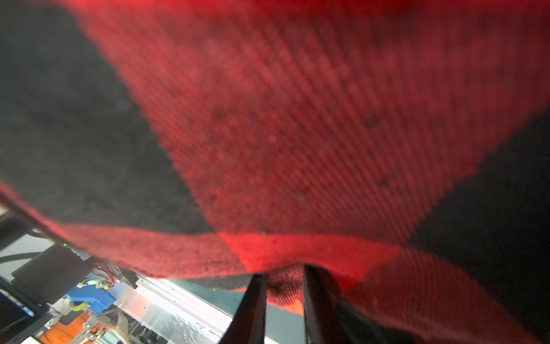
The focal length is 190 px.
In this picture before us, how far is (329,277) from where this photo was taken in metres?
0.09

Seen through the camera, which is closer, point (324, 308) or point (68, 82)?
point (68, 82)

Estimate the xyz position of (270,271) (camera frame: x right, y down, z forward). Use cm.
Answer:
(-0.4, 4.8, 9.3)

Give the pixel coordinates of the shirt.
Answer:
(297,134)

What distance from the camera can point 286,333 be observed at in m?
0.16

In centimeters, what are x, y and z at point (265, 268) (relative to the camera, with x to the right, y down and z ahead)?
(-0.6, 4.5, 9.2)

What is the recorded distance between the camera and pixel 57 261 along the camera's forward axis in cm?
25.7

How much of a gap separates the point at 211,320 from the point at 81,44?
29.0cm

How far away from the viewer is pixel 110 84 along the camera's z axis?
4.6 cm

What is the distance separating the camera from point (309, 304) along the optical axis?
0.08 metres

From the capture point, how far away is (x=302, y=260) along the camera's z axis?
3.30 inches

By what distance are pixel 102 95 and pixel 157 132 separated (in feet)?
0.05

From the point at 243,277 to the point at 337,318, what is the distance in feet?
0.17

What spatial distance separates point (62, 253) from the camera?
26.3cm

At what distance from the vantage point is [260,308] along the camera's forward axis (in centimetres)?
7.1

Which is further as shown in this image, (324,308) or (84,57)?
(324,308)

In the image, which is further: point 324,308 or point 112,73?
point 324,308

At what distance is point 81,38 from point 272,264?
0.306 feet
